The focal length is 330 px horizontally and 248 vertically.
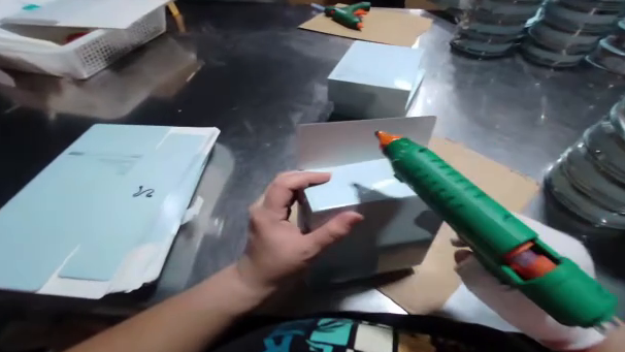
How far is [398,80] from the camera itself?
511 mm

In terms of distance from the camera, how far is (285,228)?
287 mm

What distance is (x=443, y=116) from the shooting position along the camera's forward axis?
0.627m

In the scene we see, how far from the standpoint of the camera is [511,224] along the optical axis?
0.179 metres

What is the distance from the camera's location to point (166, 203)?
454mm

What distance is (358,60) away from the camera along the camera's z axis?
54.1 centimetres

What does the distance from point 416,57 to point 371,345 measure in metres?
0.547

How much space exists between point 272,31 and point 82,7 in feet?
1.472

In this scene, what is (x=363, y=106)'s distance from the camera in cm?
54.9

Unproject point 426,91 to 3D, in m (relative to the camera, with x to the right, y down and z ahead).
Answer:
(0.256, -0.250, 0.679)

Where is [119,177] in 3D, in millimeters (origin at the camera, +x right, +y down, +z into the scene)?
(-260, -2, 480)

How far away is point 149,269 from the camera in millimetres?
411

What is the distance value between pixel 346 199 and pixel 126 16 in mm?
845

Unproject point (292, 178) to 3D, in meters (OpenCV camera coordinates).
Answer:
(-0.015, 0.001, 0.279)

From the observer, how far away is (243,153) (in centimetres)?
62.8
